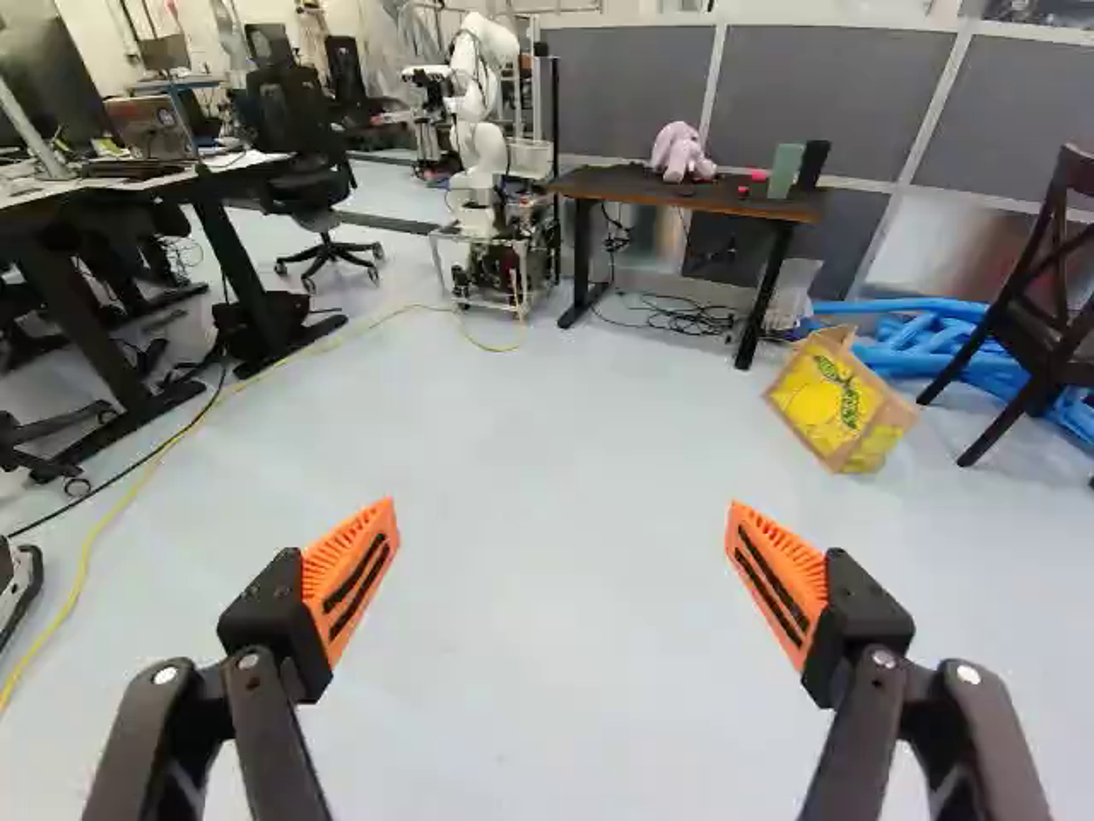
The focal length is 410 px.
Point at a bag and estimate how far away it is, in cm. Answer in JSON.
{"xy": [841, 404], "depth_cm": 131.4}
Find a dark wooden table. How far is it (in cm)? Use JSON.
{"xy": [660, 187], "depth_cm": 160.4}
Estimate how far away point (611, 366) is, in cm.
179.3
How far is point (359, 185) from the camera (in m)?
4.39
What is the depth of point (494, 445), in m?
1.42
